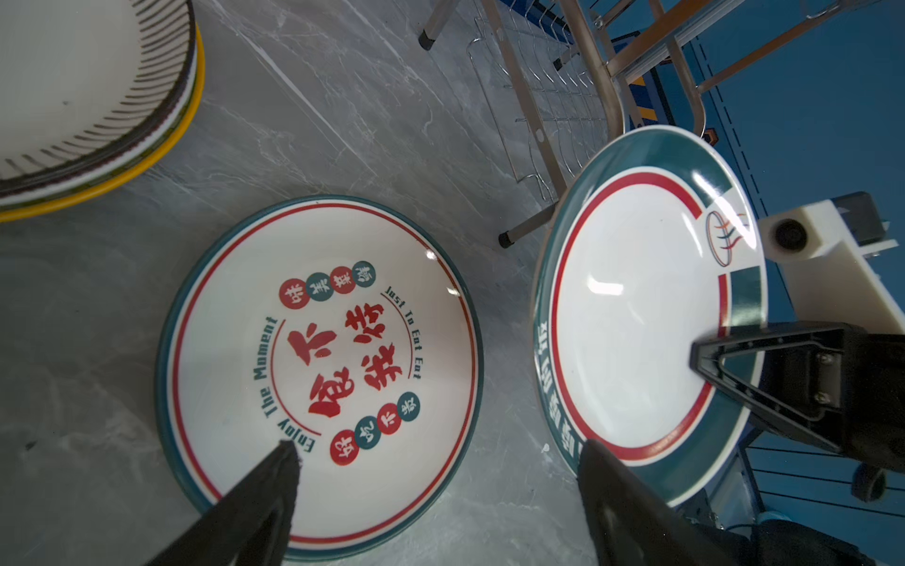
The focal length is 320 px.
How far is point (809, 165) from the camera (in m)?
0.524
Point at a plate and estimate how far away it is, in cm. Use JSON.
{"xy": [322, 337], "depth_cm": 20.1}
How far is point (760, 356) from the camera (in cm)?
19.7
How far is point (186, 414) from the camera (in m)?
0.144
